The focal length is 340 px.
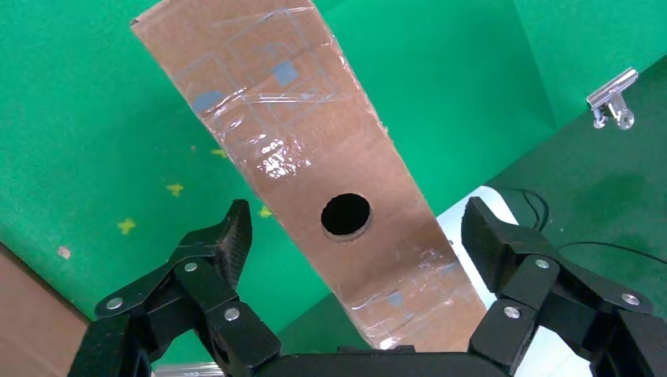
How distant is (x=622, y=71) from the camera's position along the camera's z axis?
17.93 inches

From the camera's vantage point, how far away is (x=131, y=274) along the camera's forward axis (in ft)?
1.13

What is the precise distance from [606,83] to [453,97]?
0.747ft

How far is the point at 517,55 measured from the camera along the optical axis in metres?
0.41

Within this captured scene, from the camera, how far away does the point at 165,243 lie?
34.6cm

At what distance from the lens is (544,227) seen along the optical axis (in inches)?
20.84

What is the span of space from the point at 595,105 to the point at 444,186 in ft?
0.75

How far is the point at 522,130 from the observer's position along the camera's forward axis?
441 millimetres

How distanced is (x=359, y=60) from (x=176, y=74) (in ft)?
0.90

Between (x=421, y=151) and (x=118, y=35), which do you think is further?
(x=421, y=151)

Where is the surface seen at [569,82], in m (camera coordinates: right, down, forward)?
(0.305, -0.143, 0.439)

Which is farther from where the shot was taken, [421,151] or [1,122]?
[421,151]

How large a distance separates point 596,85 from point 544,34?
0.376 feet

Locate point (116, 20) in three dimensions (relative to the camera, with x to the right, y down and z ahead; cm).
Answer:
(-18.4, -14.5, 28.6)

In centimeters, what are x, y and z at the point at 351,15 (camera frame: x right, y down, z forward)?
(1.7, -17.7, 33.9)

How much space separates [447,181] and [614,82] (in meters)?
0.26

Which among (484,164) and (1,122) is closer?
(1,122)

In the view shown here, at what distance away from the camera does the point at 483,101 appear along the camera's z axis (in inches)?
16.29

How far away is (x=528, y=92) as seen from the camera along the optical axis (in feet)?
1.40

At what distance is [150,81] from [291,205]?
253mm

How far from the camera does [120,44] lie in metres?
0.29
